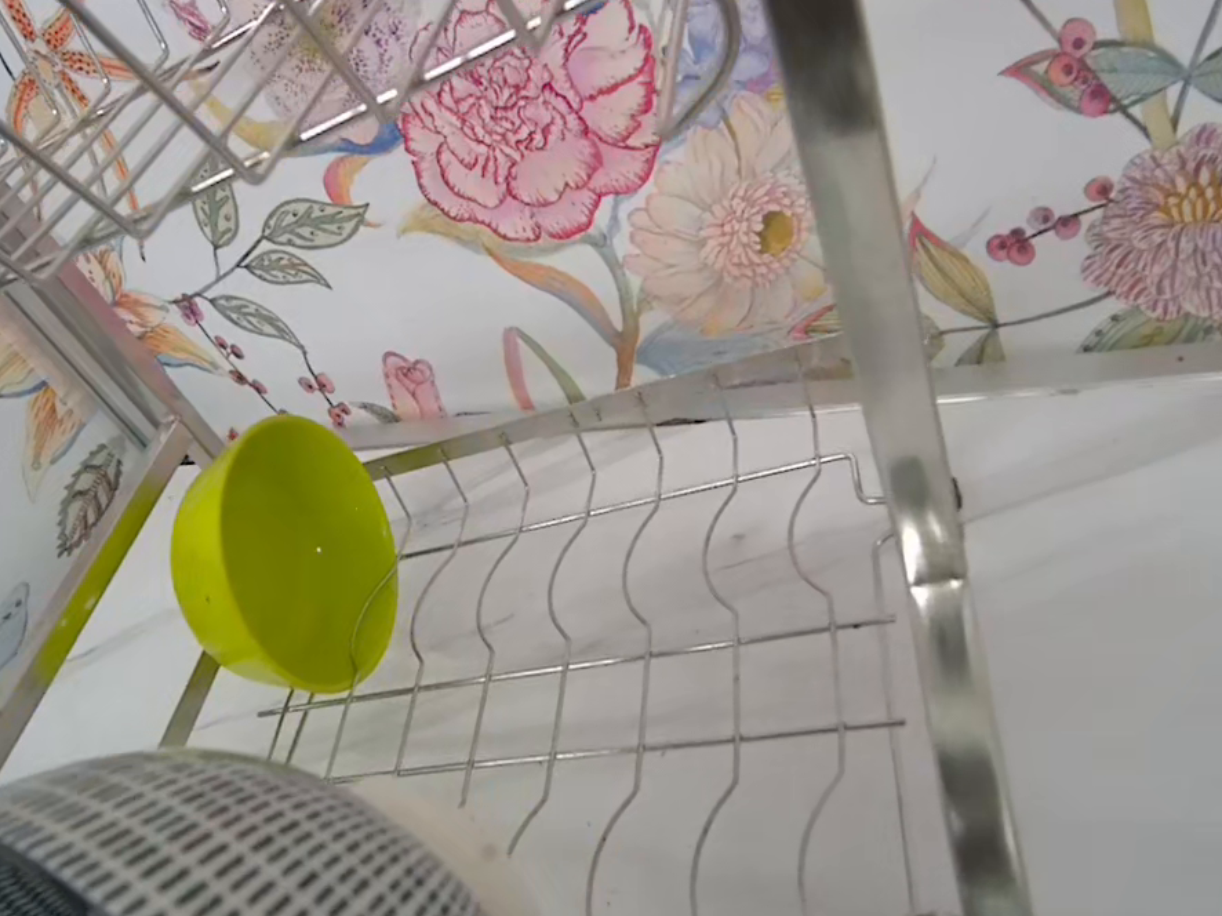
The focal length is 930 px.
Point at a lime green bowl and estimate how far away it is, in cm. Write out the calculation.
Position in the image: (282, 552)
Endpoints: (284, 417), (284, 686)
Size in the image = 686 - 417 = 269 px
Actual size ~ 10.7 cm
Depth = focal length * actual size / size in the image = 930 * 10.7 / 269 = 37.0 cm
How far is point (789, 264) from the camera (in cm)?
47.5
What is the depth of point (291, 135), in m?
0.53
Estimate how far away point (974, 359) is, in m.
0.47
